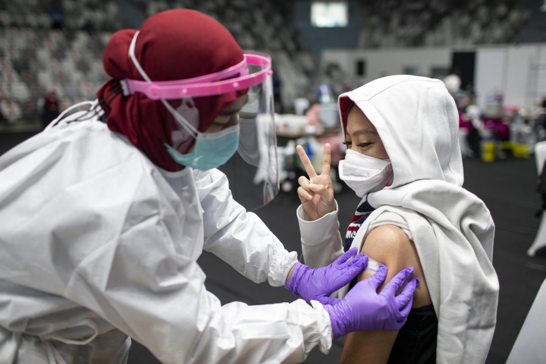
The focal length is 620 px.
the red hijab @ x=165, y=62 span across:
236 millimetres
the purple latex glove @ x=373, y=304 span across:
96 millimetres
